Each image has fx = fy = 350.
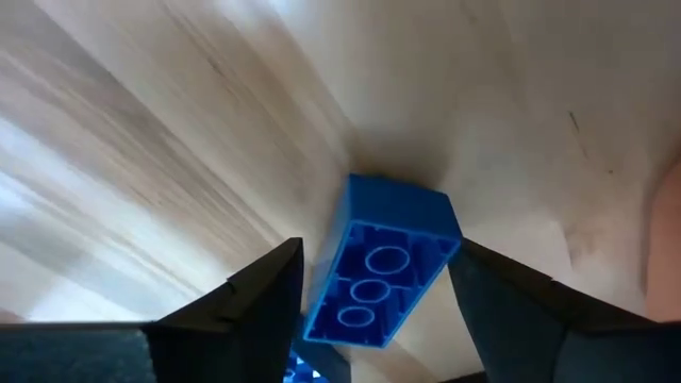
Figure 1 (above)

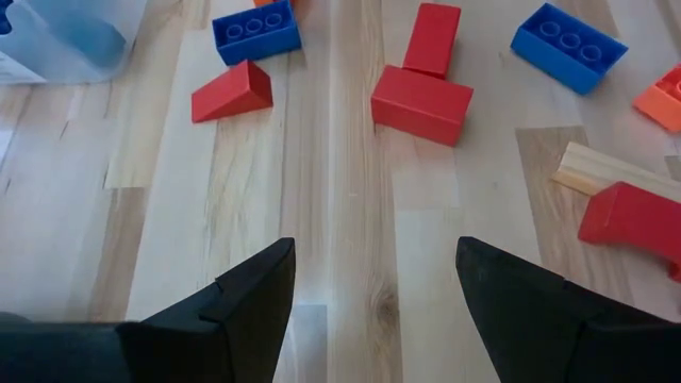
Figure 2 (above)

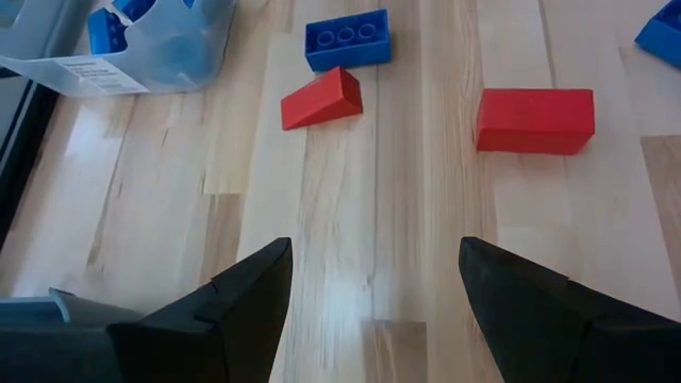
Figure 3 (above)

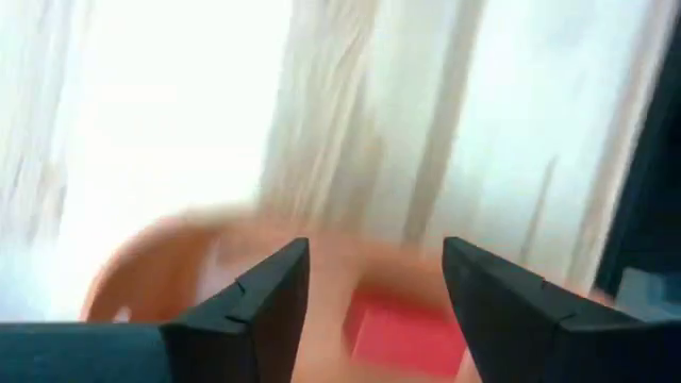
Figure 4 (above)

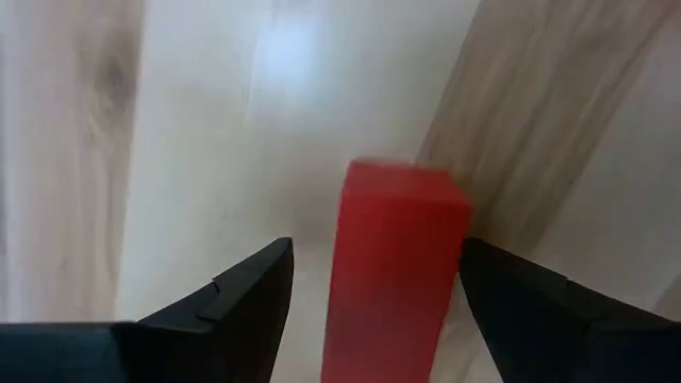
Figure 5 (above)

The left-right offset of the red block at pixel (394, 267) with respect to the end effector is 0.1 inches right.
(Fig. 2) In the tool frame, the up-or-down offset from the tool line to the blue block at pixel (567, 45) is 2.9 inches up.
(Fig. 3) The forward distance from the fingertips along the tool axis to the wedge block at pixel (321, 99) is 6.5 inches.
